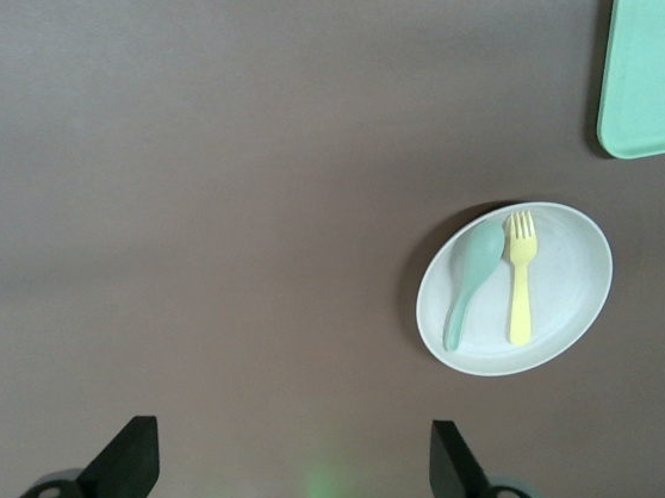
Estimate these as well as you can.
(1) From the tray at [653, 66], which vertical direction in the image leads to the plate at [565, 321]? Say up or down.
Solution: Down
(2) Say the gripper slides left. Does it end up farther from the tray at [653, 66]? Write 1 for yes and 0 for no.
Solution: 1
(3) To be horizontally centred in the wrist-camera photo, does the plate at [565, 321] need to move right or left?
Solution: Left
